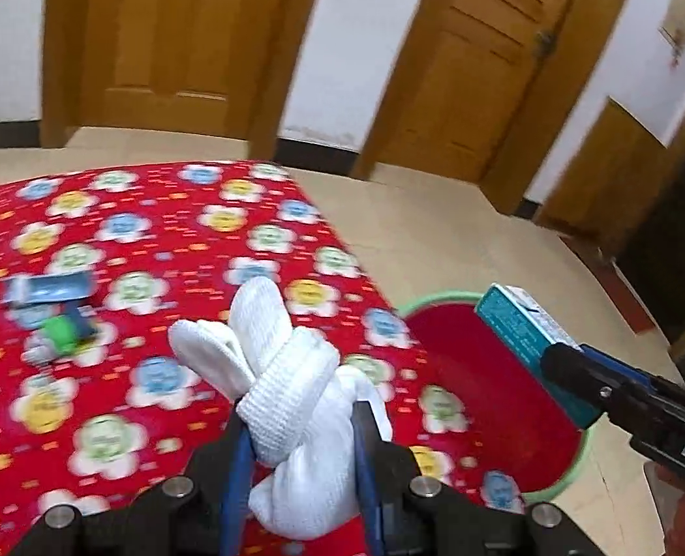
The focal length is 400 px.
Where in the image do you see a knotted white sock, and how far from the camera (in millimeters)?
(293, 399), 106 millimeters

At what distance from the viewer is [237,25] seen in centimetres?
131.9

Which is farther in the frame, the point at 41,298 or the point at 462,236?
the point at 462,236

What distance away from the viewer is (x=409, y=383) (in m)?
0.261

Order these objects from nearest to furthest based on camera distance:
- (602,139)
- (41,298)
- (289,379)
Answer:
1. (289,379)
2. (41,298)
3. (602,139)

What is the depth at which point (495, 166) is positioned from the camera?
82.65 inches

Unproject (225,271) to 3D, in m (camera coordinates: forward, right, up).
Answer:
(0.286, -0.086, 0.005)

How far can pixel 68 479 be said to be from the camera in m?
0.143

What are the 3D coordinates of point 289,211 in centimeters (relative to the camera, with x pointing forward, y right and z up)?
(37.0, -4.9, 6.3)

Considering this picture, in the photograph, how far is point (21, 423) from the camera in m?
0.151

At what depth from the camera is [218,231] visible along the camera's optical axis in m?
0.318

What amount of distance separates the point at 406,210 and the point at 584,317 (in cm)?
96.7

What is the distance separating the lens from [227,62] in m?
1.423

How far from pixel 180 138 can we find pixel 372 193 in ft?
2.813

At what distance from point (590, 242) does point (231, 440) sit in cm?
284.1

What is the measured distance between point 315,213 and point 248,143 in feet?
4.735

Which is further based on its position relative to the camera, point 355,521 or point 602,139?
point 602,139

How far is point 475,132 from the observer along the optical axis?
6.468 feet
